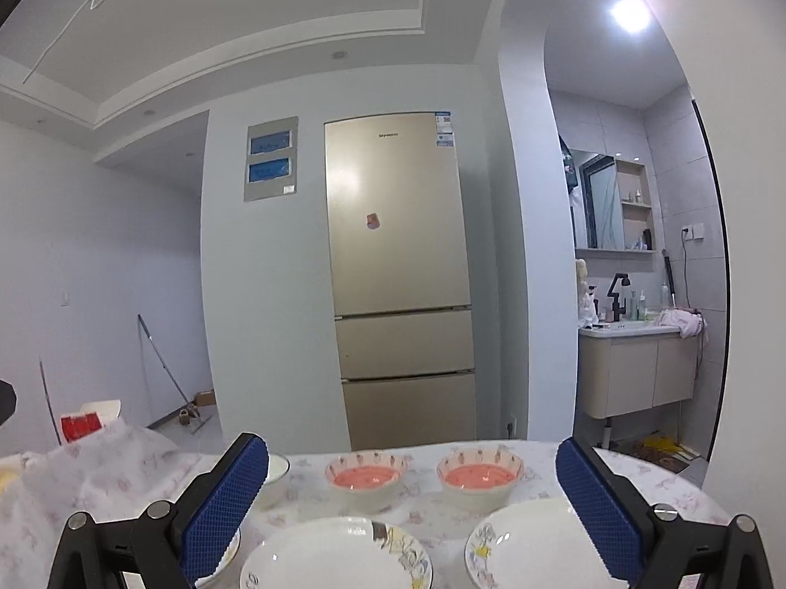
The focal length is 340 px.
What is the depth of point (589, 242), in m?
1.74
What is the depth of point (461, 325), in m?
1.29
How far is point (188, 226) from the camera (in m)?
3.17
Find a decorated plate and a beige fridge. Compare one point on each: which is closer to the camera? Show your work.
Decorated plate: at (341, 580), depth ≈ 30.4 cm
Beige fridge: at (399, 276), depth ≈ 126.8 cm
Comparison: 30.4 < 126.8
Closer to the camera: decorated plate
